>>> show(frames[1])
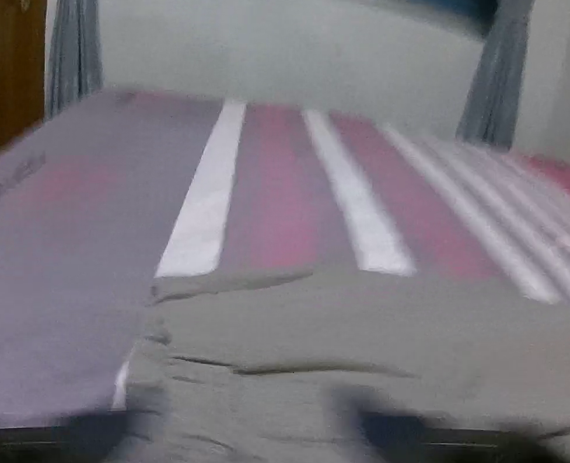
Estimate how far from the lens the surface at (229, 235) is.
46.3 cm
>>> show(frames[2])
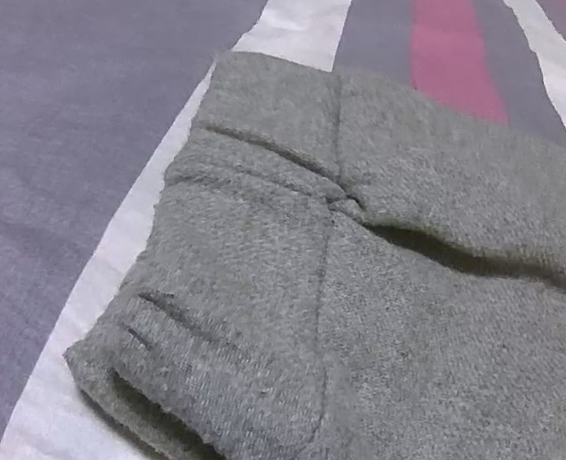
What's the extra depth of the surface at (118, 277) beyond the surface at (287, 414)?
5.0 cm
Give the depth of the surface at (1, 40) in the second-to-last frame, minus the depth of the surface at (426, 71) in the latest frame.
122.6 cm
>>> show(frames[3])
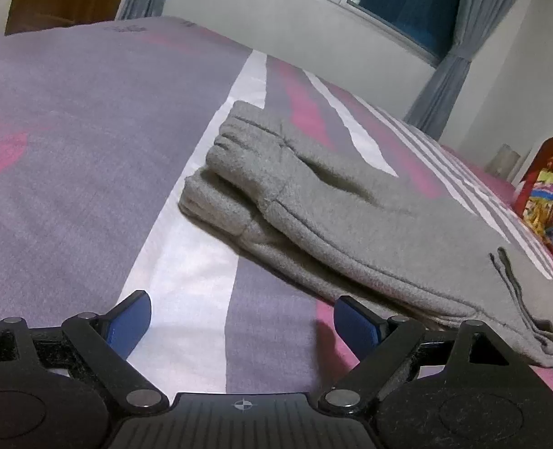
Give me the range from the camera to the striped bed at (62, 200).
15.5 cm
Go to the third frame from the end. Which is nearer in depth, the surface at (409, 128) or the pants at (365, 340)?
the pants at (365, 340)
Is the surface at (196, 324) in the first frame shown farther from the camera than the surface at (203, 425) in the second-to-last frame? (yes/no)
yes
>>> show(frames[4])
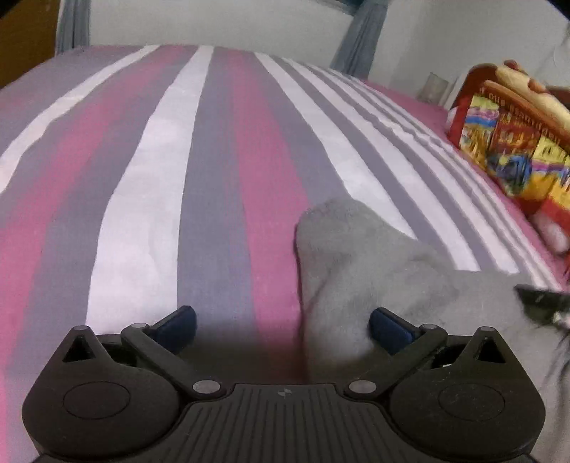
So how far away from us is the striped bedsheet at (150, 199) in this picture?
17.9 cm
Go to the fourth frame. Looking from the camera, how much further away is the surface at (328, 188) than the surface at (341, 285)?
9.7 cm
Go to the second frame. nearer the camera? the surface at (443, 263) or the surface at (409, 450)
the surface at (409, 450)
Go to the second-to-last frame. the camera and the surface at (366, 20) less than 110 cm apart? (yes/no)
no
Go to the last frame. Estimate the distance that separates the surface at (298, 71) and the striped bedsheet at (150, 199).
72.2 cm
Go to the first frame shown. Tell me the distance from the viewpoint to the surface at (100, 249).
39.7 cm
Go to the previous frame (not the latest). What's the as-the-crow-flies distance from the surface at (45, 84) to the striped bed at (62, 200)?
17.4 cm
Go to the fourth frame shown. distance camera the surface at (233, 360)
12.3 cm
